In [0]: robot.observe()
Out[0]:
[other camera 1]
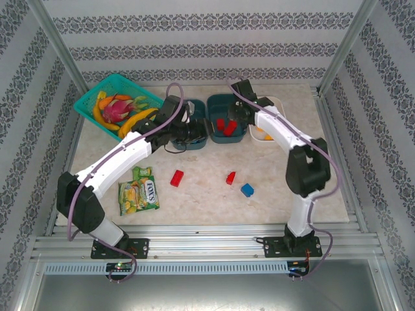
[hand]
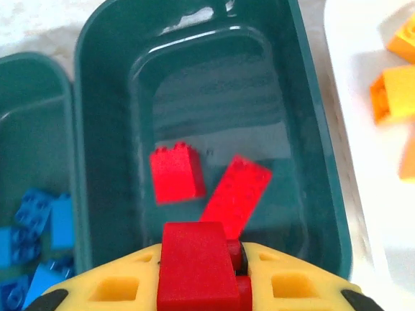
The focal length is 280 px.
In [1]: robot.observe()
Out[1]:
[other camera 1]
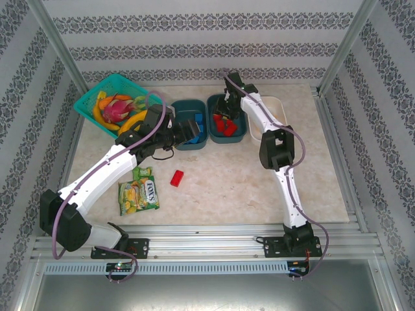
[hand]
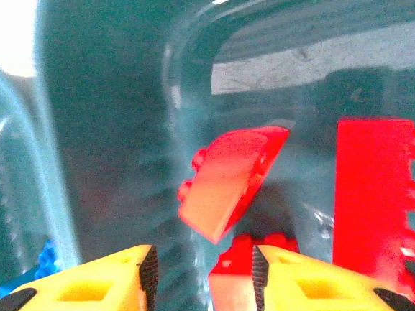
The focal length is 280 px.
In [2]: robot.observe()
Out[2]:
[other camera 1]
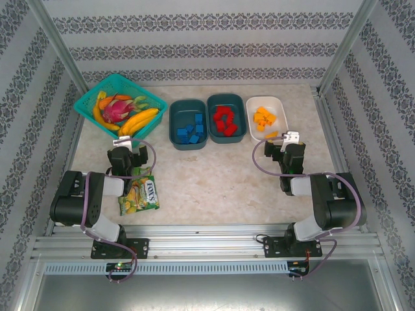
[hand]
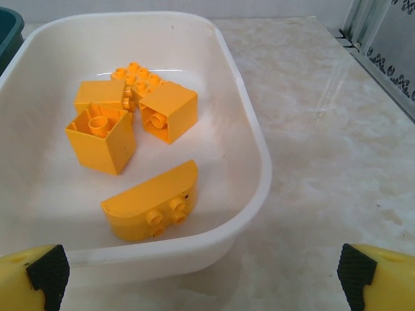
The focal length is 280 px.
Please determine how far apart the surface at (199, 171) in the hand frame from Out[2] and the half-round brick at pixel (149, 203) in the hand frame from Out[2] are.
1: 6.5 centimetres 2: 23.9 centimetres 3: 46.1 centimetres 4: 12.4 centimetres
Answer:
1
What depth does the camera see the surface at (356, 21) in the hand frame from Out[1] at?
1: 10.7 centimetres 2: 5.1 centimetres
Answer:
1
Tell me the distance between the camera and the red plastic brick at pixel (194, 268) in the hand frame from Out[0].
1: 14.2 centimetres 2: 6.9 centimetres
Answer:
2
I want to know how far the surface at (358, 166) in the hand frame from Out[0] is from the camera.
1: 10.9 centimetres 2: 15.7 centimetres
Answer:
2
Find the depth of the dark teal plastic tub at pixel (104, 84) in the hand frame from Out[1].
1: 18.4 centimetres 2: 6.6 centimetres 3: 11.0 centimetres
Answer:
3
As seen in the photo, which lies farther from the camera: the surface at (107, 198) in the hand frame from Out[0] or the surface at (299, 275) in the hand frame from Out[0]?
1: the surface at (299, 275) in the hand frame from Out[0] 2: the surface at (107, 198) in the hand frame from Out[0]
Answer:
2
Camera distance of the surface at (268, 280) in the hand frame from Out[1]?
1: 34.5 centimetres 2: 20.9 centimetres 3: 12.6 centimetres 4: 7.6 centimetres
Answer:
4
